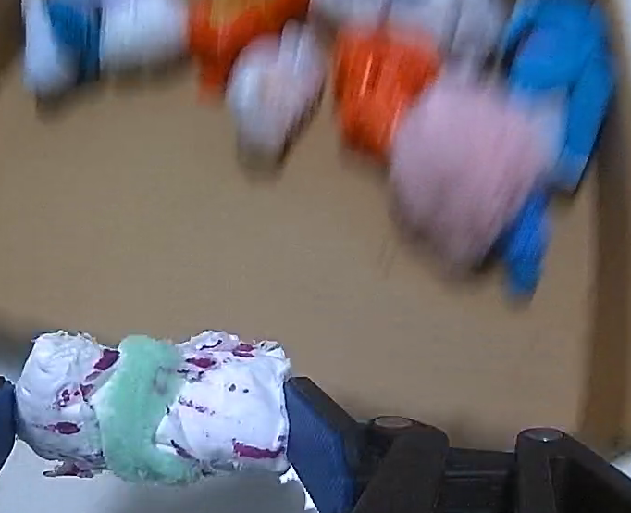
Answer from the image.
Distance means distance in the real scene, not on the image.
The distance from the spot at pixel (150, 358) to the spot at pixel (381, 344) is 4.7 inches.
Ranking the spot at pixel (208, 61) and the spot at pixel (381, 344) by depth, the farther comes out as the spot at pixel (208, 61).
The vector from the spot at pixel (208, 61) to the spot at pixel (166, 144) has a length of 1.6 inches.
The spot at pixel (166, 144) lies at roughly 10.8 inches from the camera.
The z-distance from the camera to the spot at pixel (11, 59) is 11.8 inches.
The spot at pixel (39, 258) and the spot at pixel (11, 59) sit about 4.5 inches from each other.
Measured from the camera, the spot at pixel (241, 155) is 10.6 inches away.
